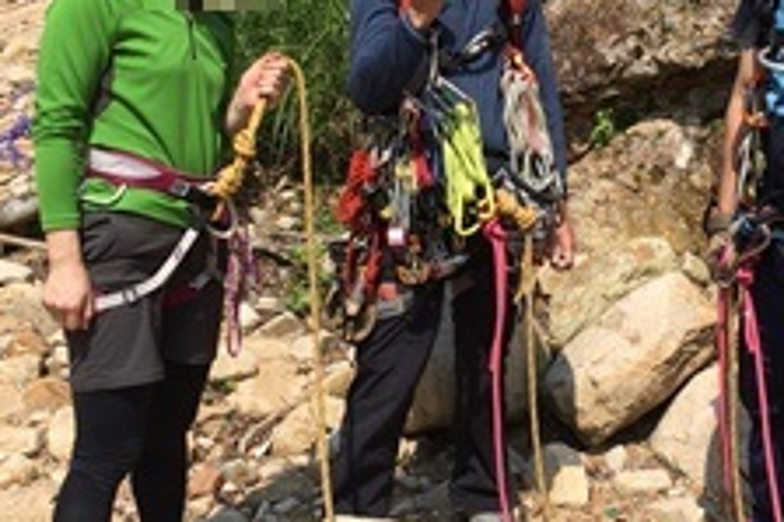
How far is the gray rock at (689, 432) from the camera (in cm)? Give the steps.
Opposite edges: (716, 362), (658, 457)
Physical span ≈ 34.4 cm
Span in the image = √((716 − 658)² + (457 − 362)²) = 111 px
Focal length ≈ 1300 px
Distance = focal length × physical span / span in the image = 1300 × 34.4 / 111 = 402.9 cm
